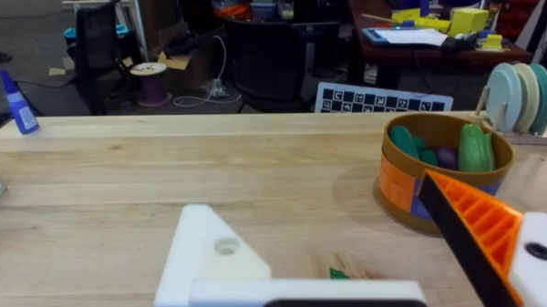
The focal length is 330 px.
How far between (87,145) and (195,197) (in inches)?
9.88

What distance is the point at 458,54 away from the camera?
4.549 ft

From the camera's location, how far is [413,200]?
1.230ft

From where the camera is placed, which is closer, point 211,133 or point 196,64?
point 211,133

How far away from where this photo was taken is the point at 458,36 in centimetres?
138.1

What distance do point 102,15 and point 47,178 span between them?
1189 mm

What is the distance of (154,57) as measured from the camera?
305.3 cm

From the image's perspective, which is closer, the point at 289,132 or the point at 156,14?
the point at 289,132

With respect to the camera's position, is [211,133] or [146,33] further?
[146,33]

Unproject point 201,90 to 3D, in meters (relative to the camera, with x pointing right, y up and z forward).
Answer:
(-0.663, 0.581, 3.075)

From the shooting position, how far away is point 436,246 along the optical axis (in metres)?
0.38

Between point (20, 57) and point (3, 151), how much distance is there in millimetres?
4178

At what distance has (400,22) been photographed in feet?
5.75

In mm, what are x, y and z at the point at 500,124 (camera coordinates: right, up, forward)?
(383, 49, 568)

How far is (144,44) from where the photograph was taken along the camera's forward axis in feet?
9.66

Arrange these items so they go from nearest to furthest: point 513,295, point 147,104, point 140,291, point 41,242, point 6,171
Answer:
1. point 513,295
2. point 140,291
3. point 41,242
4. point 6,171
5. point 147,104

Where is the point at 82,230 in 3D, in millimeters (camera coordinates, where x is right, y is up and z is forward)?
(-229, -93, 393)

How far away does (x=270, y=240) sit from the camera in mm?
385

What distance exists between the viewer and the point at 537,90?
521 millimetres

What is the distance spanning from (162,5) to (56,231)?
3202 mm

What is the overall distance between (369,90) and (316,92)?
0.928 feet

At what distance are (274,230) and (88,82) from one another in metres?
1.32

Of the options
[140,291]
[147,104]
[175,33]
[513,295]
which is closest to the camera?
[513,295]
